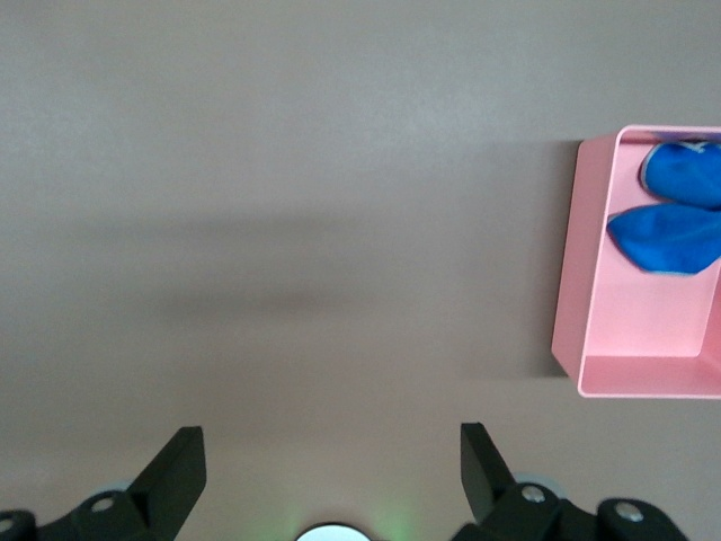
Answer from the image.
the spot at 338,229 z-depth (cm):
58
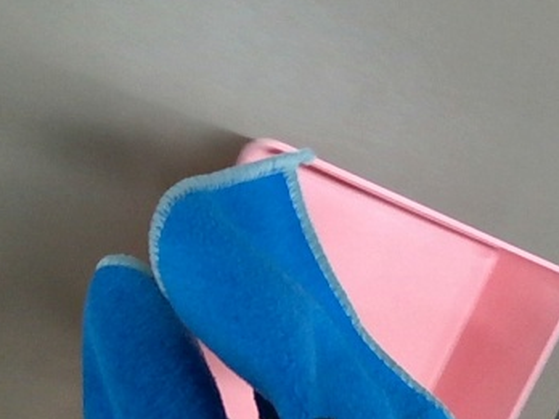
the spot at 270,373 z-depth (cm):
16
